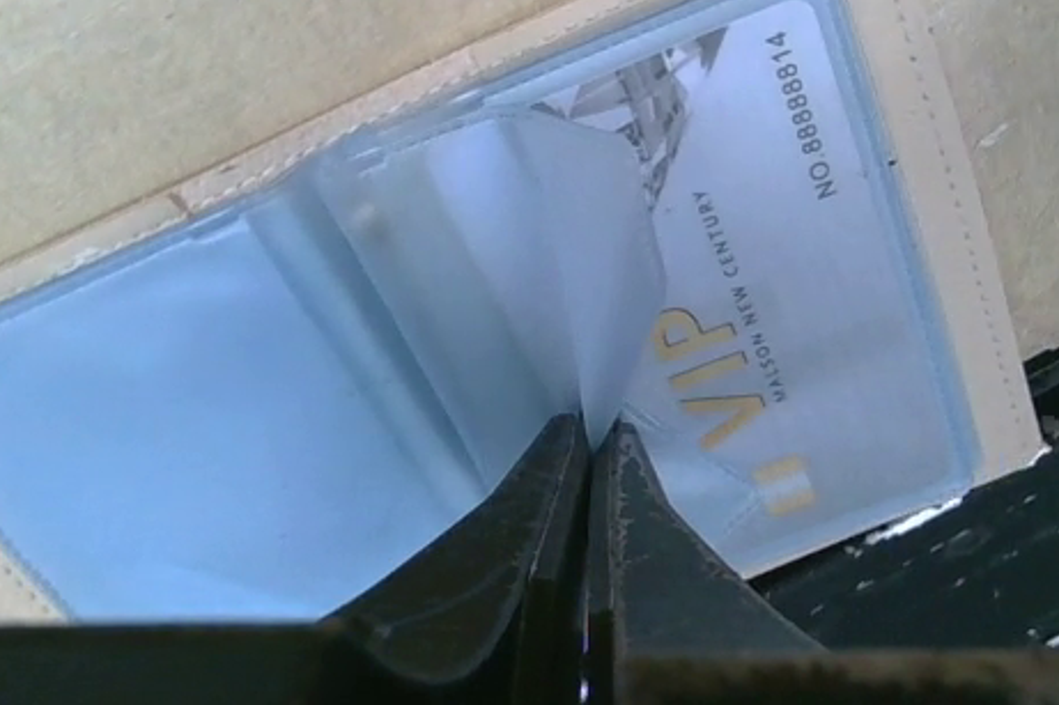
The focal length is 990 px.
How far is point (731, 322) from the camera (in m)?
0.151
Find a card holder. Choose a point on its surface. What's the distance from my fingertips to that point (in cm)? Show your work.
Where the fingertips would meet: at (593, 440), depth: about 14.8 cm
Card holder: at (635, 221), depth: about 14.1 cm
Ahead = object depth - fingertip depth = 14.1 - 14.8 = -0.7 cm
Right of the fingertips: about 0.6 cm
Down from the fingertips: about -3.2 cm
Total distance = sqrt(ahead^2 + right^2 + down^2) = sqrt((-0.7)^2 + 0.6^2 + (-3.2)^2) = 3.3 cm
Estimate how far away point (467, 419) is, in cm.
14.8
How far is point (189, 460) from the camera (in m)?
0.146
